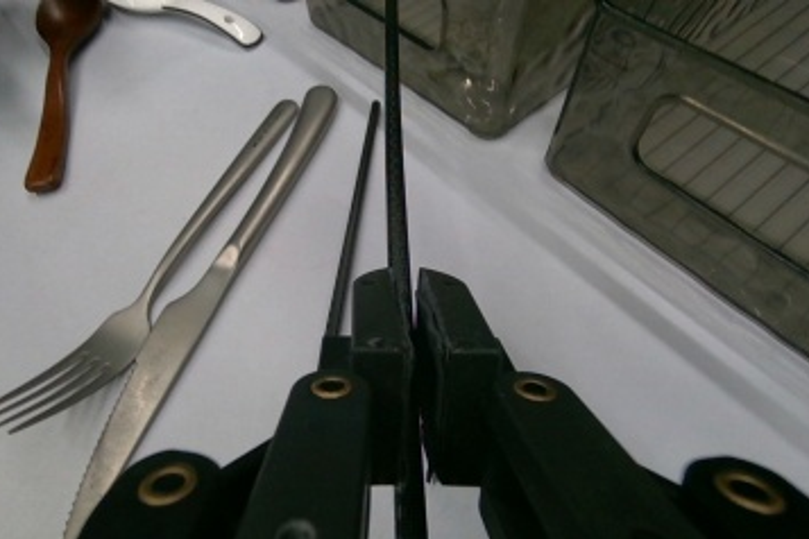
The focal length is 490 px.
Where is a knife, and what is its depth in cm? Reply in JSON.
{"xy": [184, 320], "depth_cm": 19.6}
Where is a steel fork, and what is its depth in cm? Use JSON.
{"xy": [100, 358], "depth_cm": 19.1}
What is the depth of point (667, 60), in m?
0.145
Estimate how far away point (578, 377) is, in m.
0.172
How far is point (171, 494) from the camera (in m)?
0.053
